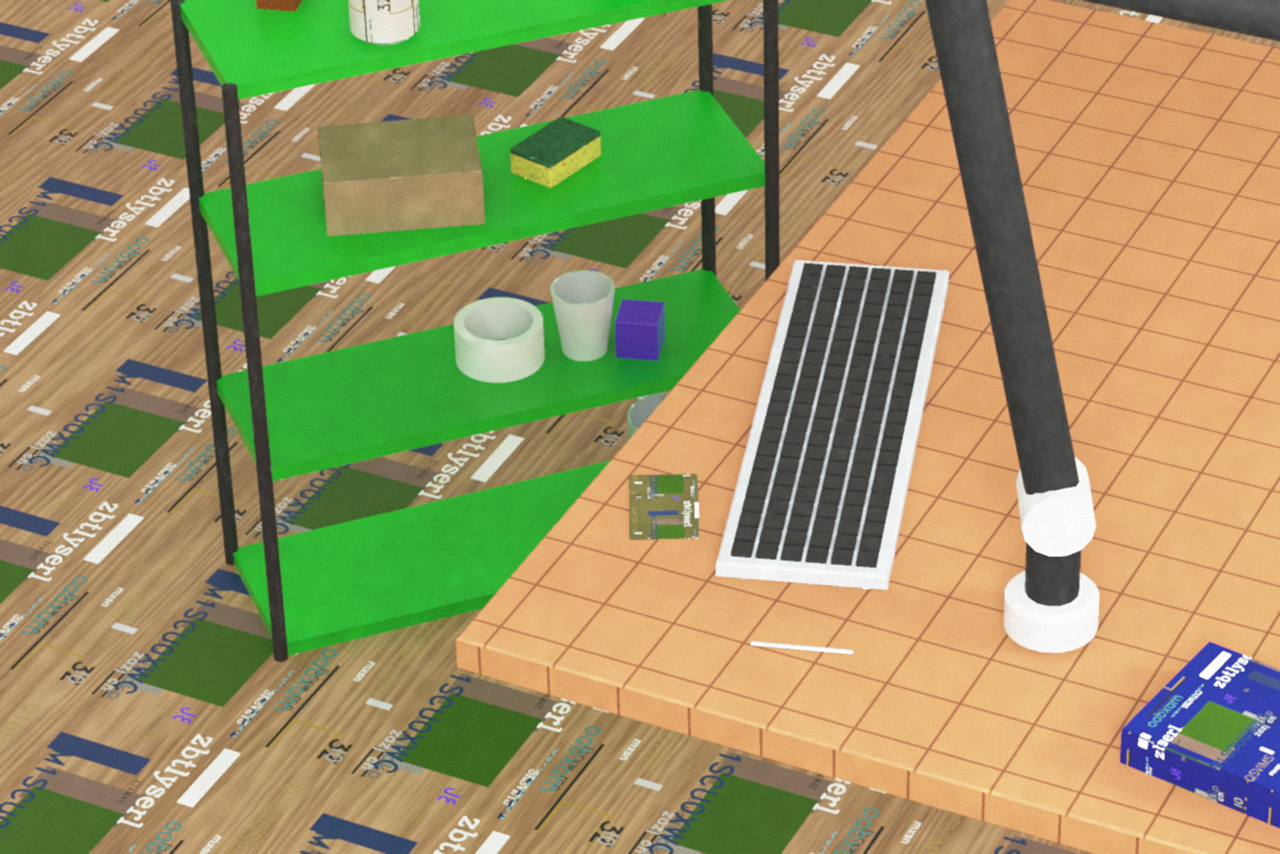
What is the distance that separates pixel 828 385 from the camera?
3326 mm

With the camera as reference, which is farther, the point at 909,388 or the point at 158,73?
the point at 158,73

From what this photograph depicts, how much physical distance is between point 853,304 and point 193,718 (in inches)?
51.66

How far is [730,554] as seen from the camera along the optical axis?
314.2cm

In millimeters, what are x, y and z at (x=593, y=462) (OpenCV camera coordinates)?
(-54, 41, 4861)

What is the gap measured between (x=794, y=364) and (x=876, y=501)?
0.200 meters

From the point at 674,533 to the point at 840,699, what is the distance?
240 millimetres

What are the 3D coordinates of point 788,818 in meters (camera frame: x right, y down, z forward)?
(0.154, 0.406, 4.320)

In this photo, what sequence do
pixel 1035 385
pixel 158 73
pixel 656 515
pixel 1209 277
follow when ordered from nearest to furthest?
pixel 1035 385 → pixel 656 515 → pixel 1209 277 → pixel 158 73

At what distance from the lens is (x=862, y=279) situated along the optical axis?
345.4 cm

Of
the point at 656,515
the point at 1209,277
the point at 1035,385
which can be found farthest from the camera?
the point at 1209,277

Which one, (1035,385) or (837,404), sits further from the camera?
(837,404)

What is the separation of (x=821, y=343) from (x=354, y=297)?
1.863 m

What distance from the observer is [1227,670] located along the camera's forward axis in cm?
298.8

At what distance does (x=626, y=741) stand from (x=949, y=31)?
1772 mm

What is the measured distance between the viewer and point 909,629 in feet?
10.125

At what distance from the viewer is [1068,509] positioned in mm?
2987

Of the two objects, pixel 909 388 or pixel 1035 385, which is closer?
pixel 1035 385

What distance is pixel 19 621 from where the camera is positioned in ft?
15.197

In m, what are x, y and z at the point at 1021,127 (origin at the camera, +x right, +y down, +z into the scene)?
(0.338, -0.265, 3.687)

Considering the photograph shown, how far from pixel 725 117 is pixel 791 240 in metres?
0.718

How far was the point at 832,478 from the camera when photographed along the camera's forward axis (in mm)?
3219

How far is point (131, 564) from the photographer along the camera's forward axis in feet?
15.471
